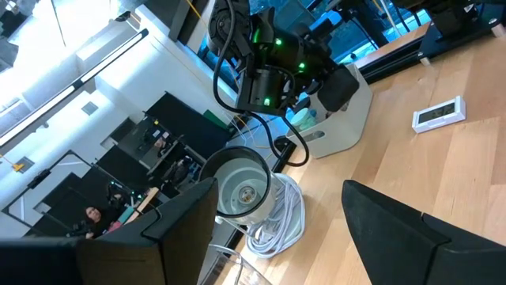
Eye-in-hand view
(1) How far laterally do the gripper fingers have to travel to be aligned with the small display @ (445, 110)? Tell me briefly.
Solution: 25.4 centimeters to the right.
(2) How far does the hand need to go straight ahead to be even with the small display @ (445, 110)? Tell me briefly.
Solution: Estimated 25.3 centimeters.
